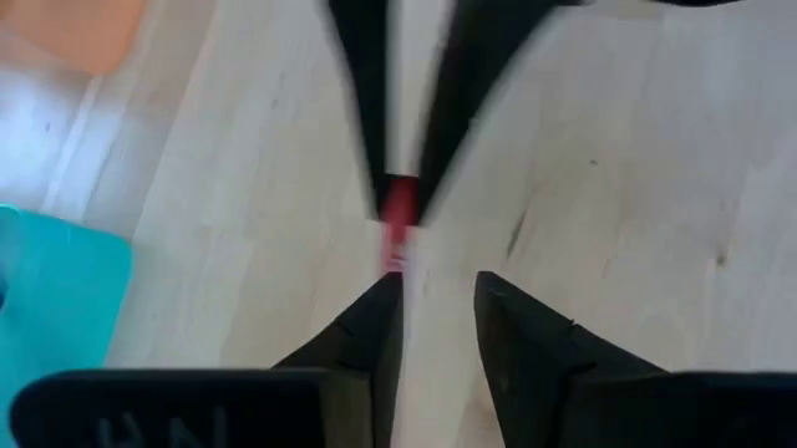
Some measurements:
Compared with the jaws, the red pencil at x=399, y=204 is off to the left.
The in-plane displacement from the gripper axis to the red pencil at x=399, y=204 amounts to 1.1 cm to the left and 2.0 cm up.
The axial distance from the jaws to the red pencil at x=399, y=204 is 2.0 cm.
